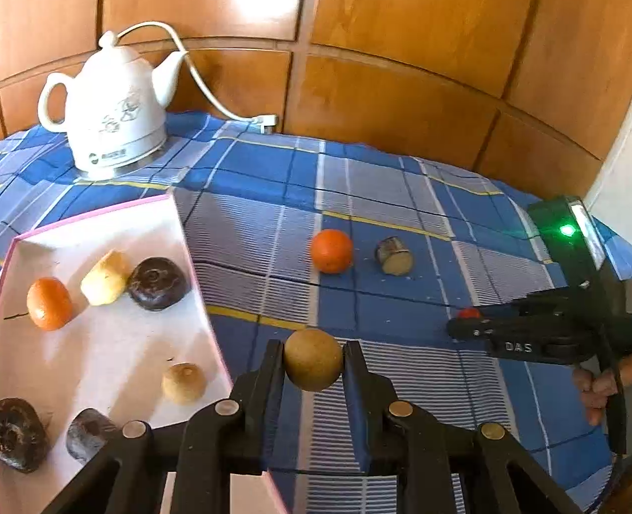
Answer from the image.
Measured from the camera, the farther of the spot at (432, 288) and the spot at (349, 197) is the spot at (349, 197).
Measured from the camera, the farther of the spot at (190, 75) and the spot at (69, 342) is the spot at (190, 75).
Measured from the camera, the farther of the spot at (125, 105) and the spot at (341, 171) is the spot at (341, 171).
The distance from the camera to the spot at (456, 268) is 32.5 centimeters.
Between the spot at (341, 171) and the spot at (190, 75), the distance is 32.1 centimeters.
